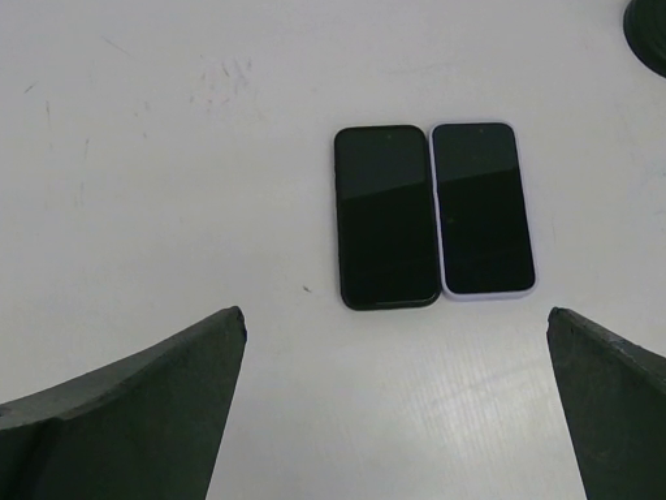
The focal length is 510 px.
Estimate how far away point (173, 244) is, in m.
0.387
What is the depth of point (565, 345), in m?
0.134
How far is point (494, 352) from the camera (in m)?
0.381
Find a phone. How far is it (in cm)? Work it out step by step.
Position in the image: (388, 242)
Edges: (337, 220), (433, 214)
Apparent span = √((433 − 337)² + (220 − 214)²) = 96 px
True span ≈ 7.4 cm
Depth = focal length × true span / apparent span = 510 × 7.4 / 96 = 39.3 cm
